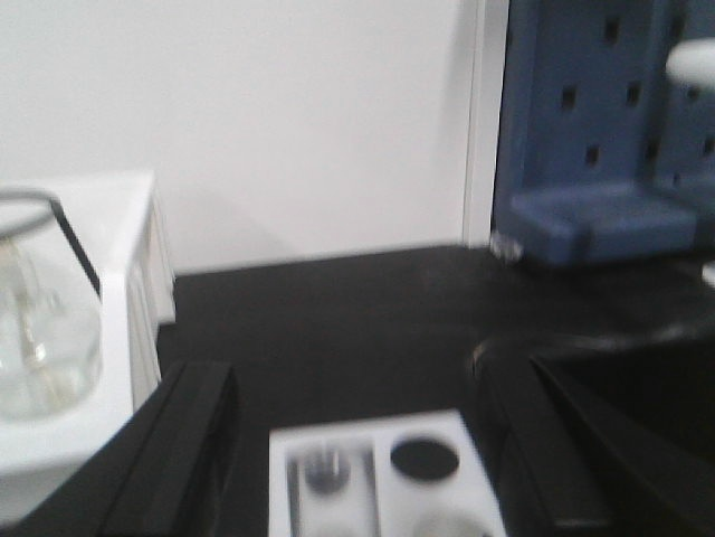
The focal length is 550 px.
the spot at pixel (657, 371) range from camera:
42.1cm
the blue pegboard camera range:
55.0cm
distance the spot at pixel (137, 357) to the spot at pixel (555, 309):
32.8cm
